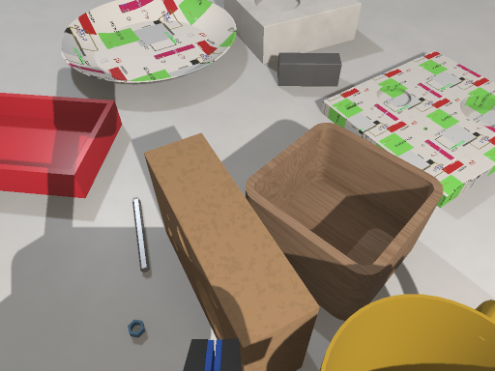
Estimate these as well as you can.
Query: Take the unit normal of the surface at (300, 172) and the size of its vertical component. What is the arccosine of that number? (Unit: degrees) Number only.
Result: 90
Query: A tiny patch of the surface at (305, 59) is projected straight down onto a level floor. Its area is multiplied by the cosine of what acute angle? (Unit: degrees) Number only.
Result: 2
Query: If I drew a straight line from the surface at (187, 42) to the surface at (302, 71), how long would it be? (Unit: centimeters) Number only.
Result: 16
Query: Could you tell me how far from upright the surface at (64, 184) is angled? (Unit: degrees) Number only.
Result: 0
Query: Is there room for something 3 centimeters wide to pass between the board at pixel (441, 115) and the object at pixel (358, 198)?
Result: yes
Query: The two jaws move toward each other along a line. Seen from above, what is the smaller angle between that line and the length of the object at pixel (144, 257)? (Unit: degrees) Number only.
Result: 75
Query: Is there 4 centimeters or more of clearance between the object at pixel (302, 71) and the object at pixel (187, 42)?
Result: yes
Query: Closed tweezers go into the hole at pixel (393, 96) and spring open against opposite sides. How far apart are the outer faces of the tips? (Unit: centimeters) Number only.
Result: 3
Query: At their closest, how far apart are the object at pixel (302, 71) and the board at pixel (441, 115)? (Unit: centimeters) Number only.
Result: 2
